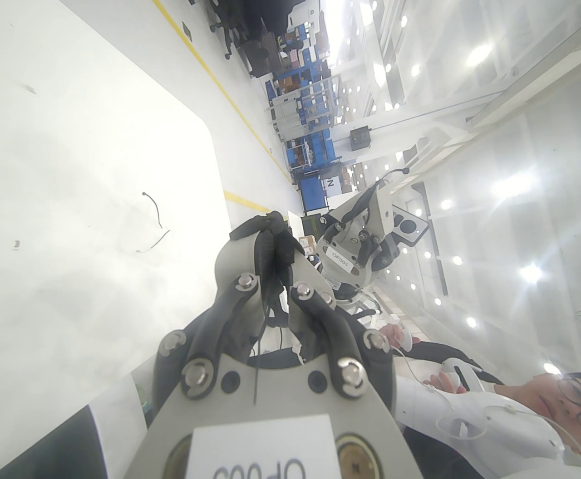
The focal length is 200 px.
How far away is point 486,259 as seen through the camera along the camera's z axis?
14.431ft

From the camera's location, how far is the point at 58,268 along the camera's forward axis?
259mm

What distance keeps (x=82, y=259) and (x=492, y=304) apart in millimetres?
6465

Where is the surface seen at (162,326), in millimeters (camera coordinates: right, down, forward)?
(-223, 169, 386)

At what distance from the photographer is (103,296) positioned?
30.1 centimetres

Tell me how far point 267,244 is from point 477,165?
6462 millimetres

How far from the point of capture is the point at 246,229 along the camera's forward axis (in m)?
0.124

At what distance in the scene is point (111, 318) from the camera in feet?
1.006

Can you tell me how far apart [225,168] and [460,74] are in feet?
18.178

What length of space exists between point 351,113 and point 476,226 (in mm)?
4400

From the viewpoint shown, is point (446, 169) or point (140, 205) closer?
point (140, 205)

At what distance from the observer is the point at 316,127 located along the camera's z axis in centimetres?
525.5

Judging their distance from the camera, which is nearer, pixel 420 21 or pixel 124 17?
pixel 124 17

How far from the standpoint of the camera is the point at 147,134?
0.436 meters

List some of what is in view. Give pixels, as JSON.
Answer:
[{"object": "thin dark curved strand", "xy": [157, 211]}, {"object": "thin black zip tie strand", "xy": [258, 362]}]

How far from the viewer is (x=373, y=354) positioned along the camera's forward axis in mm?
69

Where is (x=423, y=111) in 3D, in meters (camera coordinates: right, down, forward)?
(3.513, -3.072, 4.930)
